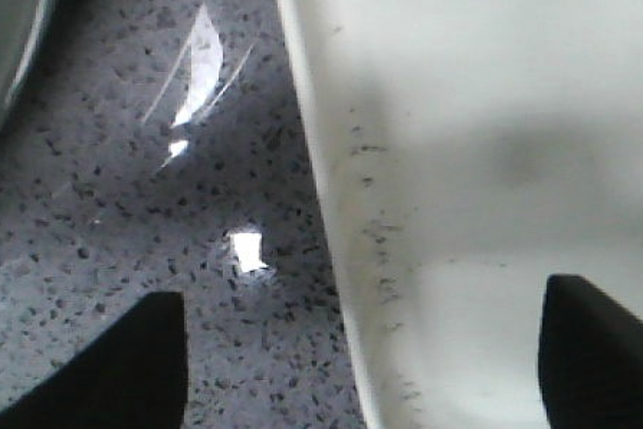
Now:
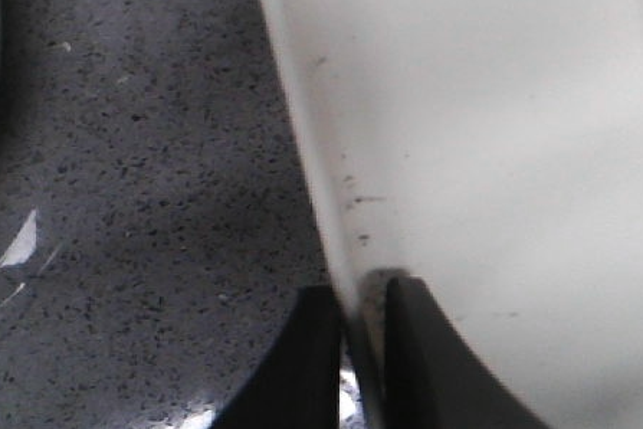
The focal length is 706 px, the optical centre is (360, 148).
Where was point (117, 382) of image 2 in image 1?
[267, 384]
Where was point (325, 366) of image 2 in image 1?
on the gripper
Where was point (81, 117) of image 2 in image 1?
out of view
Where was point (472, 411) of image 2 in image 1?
on the gripper
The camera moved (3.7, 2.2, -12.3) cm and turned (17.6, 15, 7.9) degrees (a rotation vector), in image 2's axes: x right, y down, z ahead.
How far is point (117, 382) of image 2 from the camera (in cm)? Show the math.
In image 1: (267, 384)
Lens distortion: small
Without the rotation = (267, 384) rotated by (-17.6, -15, -7.9) degrees = (91, 723)
Disparity in y = 723 - 382 = 341 px
Pixels from centre = 723 - 148 = 575 px
Depth = (focal length × move down - pixels from centre × move ahead) / disparity = (706 × 2.2 - 575 × (-12.3)) / 341 = (1553.2 - (-7072.5)) / 341 = 8625.7 / 341 = 25.3 cm
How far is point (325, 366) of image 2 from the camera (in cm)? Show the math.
In image 1: it moves with the camera, so can't triangulate
Depth ≈ 8.7 cm
